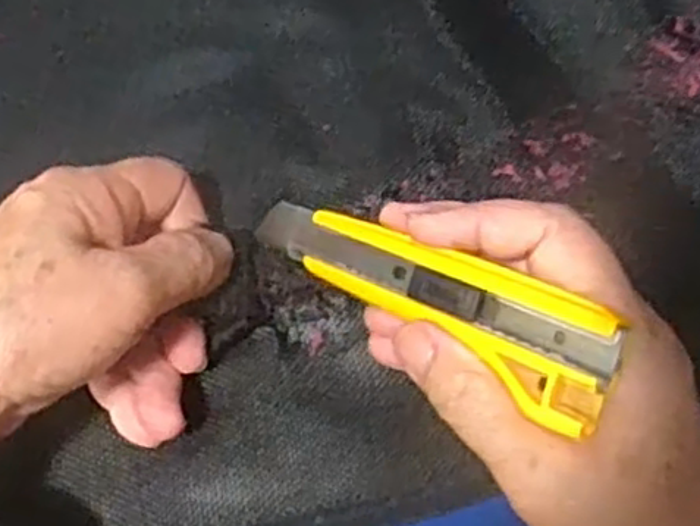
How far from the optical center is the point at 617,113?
38.6 centimetres

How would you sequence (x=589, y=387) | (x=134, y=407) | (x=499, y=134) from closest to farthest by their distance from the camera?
(x=589, y=387)
(x=134, y=407)
(x=499, y=134)

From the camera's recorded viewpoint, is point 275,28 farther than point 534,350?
Yes

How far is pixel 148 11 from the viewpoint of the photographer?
1.376ft

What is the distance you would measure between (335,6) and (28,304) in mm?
213

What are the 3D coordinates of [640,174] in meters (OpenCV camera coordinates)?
(0.117, -0.036, 0.371)

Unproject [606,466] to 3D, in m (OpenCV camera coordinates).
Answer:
(0.076, 0.060, 0.273)

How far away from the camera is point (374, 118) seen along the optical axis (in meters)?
0.393

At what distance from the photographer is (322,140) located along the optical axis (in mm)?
392

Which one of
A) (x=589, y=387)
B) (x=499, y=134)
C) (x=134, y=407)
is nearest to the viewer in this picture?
(x=589, y=387)

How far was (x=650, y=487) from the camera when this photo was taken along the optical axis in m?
0.271

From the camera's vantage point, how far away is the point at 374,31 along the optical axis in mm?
416

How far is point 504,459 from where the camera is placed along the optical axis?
0.280 metres

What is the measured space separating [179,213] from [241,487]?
0.104 meters

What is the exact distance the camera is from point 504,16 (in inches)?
16.30

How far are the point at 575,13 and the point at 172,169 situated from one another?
19.4 cm

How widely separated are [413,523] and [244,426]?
0.237 feet

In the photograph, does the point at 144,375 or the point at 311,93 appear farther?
the point at 311,93

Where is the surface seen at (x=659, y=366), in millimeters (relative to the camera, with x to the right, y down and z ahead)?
(94, 31, 279)

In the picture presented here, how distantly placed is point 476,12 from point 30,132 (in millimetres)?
202

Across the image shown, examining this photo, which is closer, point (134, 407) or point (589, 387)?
point (589, 387)

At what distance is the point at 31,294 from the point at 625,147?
9.34 inches

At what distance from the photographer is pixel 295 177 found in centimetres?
38.3
